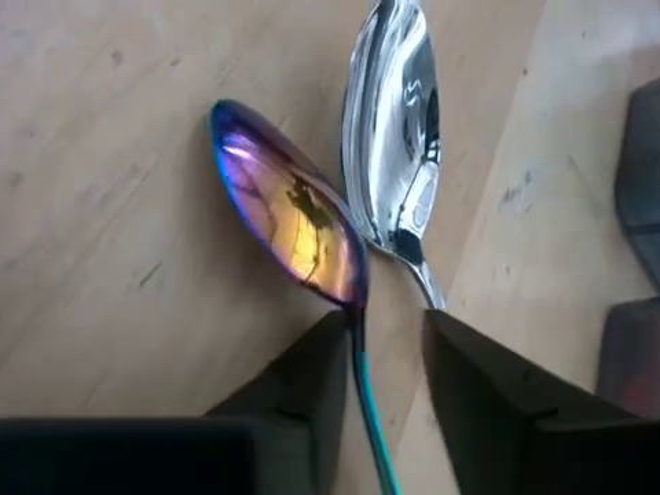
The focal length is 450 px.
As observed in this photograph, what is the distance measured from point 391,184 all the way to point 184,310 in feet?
0.192

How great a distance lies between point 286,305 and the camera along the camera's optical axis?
10.6cm

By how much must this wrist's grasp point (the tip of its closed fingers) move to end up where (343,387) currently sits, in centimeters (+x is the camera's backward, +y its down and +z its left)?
(2.3, 0.8, 1.1)

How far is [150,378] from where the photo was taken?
0.278ft

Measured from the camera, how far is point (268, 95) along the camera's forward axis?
113 mm

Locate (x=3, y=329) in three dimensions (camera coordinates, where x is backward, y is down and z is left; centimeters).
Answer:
(-7.3, 1.3, 5.3)

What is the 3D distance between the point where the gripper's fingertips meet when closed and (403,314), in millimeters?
21

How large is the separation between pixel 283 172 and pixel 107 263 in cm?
3.9

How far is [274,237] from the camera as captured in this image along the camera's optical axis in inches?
3.54

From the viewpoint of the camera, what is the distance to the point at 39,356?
0.075 m

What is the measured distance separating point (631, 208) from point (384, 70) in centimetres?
20.0

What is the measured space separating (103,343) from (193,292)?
0.019 meters

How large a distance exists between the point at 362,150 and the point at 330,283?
35 millimetres

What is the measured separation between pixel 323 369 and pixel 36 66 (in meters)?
0.074

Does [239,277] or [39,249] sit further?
[239,277]

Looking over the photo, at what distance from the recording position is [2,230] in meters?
0.074

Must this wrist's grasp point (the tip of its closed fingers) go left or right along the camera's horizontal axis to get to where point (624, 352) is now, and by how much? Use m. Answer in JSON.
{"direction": "right", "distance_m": 0.120}

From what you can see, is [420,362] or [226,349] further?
[420,362]

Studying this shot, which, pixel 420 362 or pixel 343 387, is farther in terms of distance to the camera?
pixel 420 362

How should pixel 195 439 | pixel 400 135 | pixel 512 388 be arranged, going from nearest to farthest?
1. pixel 195 439
2. pixel 512 388
3. pixel 400 135

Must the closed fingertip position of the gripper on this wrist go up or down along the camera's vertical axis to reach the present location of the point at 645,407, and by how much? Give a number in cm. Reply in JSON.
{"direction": "down", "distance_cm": 4.8}

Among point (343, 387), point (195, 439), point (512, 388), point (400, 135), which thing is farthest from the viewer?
point (400, 135)

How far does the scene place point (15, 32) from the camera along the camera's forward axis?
0.079 meters

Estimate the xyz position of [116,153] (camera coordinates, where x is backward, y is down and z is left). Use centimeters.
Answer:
(-8.6, -1.8, 4.1)

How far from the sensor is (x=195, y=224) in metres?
0.095

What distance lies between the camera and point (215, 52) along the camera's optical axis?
10.2 cm

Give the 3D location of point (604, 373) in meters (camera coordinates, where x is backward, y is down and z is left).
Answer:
(-0.197, 0.057, -0.125)
